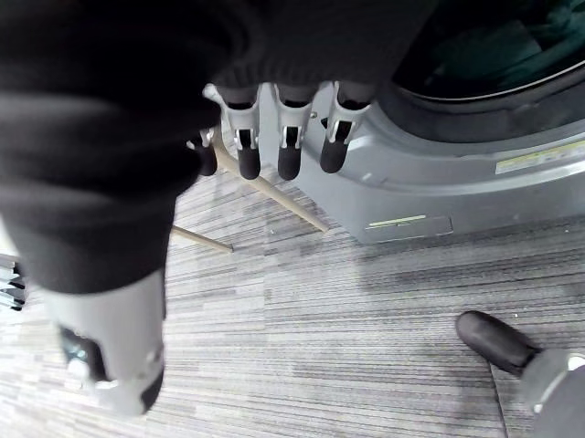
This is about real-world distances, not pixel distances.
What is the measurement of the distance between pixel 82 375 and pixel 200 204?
0.93m

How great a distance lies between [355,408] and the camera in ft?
1.79

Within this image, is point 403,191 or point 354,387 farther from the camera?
point 354,387

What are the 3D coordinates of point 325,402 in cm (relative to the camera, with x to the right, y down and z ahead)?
(8.0, 33.8, 57.8)

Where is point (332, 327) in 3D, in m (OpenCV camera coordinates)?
(0.098, 0.195, 0.605)

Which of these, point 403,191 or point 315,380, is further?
point 315,380

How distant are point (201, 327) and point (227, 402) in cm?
20.9

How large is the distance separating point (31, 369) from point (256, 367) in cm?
128.3

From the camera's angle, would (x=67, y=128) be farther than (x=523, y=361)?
No

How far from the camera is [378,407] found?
0.52m

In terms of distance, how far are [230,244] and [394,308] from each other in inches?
18.89

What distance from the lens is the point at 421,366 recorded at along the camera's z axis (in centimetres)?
50.4

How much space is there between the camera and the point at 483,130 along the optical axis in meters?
0.28

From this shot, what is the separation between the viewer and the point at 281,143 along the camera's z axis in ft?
0.53

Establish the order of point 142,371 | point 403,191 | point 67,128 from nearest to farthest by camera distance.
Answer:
1. point 67,128
2. point 142,371
3. point 403,191

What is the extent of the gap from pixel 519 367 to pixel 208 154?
50.9 centimetres

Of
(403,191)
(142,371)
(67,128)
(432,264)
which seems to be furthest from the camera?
(432,264)

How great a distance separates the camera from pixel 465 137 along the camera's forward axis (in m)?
0.29

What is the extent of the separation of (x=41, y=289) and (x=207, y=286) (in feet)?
2.68

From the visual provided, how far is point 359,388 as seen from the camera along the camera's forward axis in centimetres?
54.8

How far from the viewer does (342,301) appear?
60.8 cm

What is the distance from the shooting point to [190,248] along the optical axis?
3.037 feet

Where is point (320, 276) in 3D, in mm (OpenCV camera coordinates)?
(78, 95, 650)
